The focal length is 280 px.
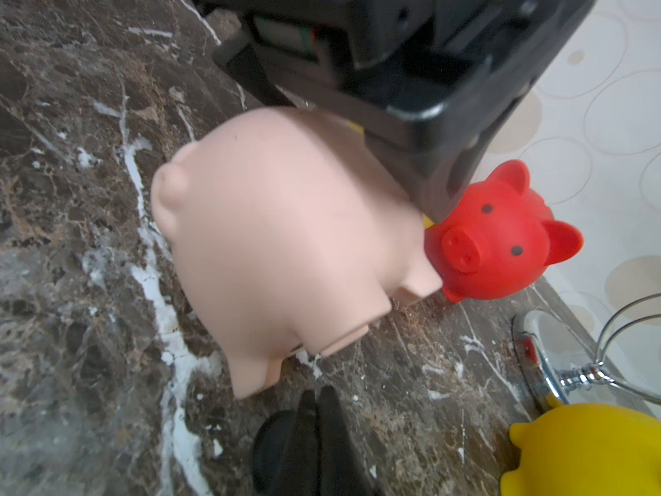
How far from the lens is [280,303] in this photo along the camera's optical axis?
82 millimetres

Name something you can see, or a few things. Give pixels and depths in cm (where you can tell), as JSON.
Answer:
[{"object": "pink piggy bank", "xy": [287, 240], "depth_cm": 7.9}, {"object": "round black plug", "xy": [277, 442]}]

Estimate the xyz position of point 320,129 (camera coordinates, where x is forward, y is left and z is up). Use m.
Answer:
(0.090, 0.003, 0.036)

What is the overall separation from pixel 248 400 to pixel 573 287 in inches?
23.61

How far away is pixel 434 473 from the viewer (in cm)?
17.1

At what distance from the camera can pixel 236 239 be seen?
8.3cm

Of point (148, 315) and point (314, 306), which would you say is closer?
point (314, 306)

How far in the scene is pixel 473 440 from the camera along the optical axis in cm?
20.4

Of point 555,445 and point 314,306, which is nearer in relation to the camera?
point 314,306

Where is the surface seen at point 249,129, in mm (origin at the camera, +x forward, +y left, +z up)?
(86, 26, 35)

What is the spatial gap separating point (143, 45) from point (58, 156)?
0.438ft

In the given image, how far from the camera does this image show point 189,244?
0.089 meters

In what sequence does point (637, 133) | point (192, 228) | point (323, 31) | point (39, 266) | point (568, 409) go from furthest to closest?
point (637, 133) > point (568, 409) > point (39, 266) > point (192, 228) > point (323, 31)

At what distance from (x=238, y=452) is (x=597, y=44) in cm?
64.3

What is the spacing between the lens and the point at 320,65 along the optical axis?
0.067 metres

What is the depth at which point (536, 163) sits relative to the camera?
501 millimetres

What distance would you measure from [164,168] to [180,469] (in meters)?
0.107

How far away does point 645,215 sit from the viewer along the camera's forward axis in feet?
1.442
